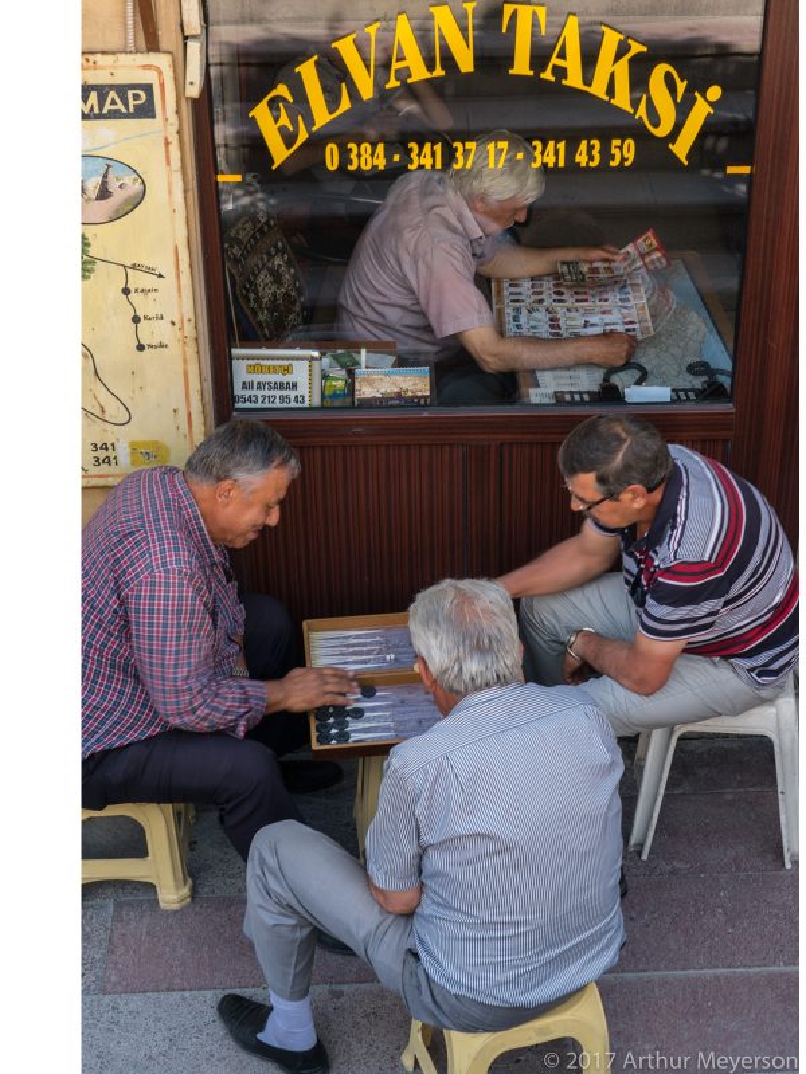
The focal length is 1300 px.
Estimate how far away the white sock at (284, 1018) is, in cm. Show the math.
Endpoints: (274, 991), (274, 1047)
Actual size ~ 12.2 cm
Size in the image = 1047 - 991 = 56 px
Depth = focal length * actual size / size in the image = 1300 * 12.2 / 56 = 283.2 cm
